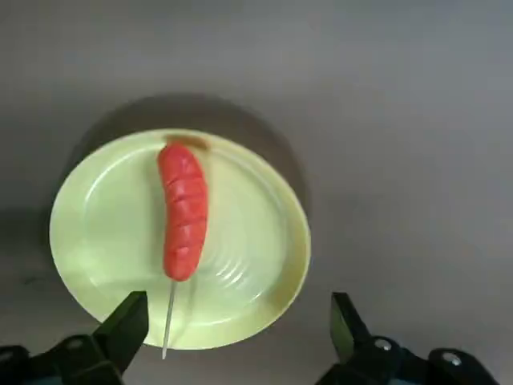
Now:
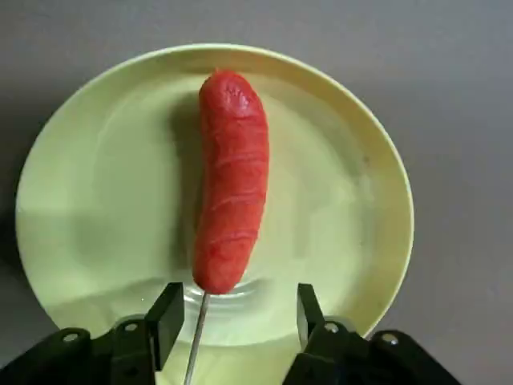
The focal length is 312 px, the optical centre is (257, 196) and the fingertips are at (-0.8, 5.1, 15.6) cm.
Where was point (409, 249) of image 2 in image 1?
[308, 252]
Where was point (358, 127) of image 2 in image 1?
[267, 176]
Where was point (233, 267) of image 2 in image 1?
[188, 264]
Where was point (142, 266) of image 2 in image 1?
[132, 265]
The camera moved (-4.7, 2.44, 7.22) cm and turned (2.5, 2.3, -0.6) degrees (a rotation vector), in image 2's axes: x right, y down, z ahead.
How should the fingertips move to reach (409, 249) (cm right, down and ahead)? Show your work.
In image 1: (308, 252)
Lens distortion: small
Without the rotation = (308, 252) rotated by (-2.5, -2.3, 0.6) degrees = (295, 266)
Disparity in x = 295 − 409 = -114 px
Pixels from centre = 295 − 257 = 38 px
Depth = (focal length × move right − pixels from centre × move ahead) ÷ disparity = (312 × (-4.7) − 38 × 7.22) ÷ (-114) = (-1466.4 − 274.36) ÷ (-114) = -1740.76 ÷ (-114) = 15.3 cm
Right of the camera = (x − centre x) × depth ÷ focal length = (409 − 257) × 15.3 ÷ 312 = 7.5 cm
Down from the camera = (y − centre y) × depth ÷ focal length = (249 − 196) × 15.3 ÷ 312 = 2.6 cm
From the fingertips = (right, down, depth) − fingertips = (7.5, 2.6, 15.3) − (-0.8, 5.1, 15.6) = (8.3, -2.5, -0.3) cm
Between the fingers? no
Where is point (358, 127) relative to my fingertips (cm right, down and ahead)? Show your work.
In image 1: (267, 176)
Lens distortion: small
Without the rotation = (267, 176) rotated by (-2.5, -2.3, 0.6) degrees = (255, 190)
Disparity in x = 255 − 358 = -103 px
Pixels from centre = 255 − 257 = -2 px
Depth = (focal length × move right − pixels from centre × move ahead) ÷ disparity = (312 × (-4.7) − (-2) × 7.22) ÷ (-103) = (-1466.4 − (-14.44)) ÷ (-103) = -1451.96 ÷ (-103) = 14.1 cm
Right of the camera = (x − centre x) × depth ÷ focal length = (358 − 257) × 14.1 ÷ 312 = 4.6 cm
Down from the camera = (y − centre y) × depth ÷ focal length = (127 − 196) × 14.1 ÷ 312 = -3.1 cm
From the fingertips = (right, down, depth) − fingertips = (4.6, -3.1, 14.1) − (-0.8, 5.1, 15.6) = (5.4, -8.2, -1.5) cm
Between the fingers? no
